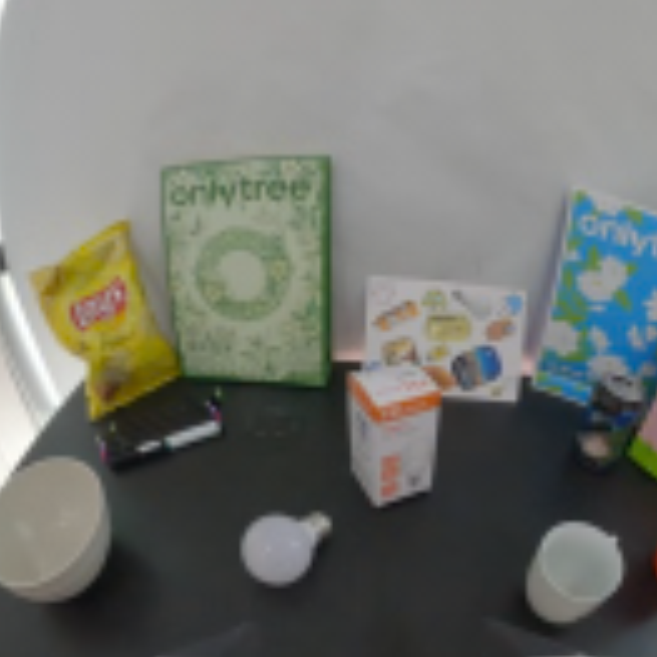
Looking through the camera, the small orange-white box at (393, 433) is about 35.6 cm away.
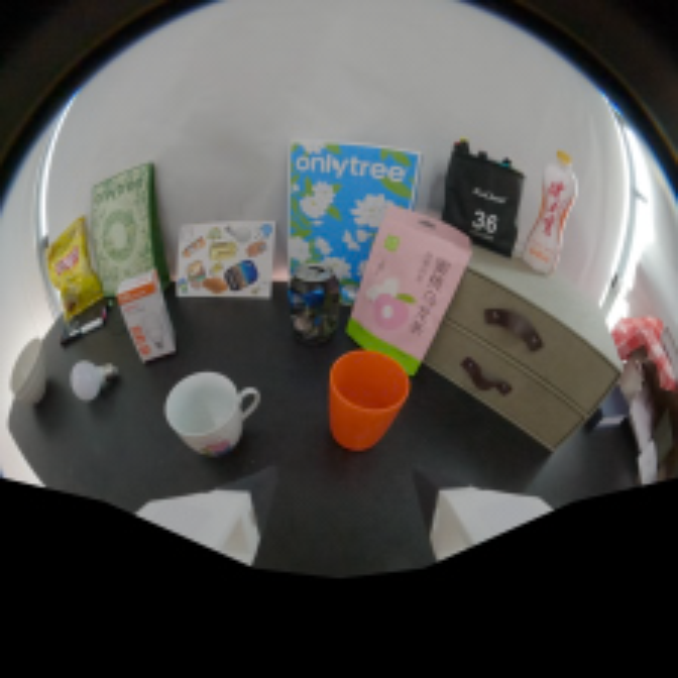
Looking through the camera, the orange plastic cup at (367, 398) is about 29.4 cm away.
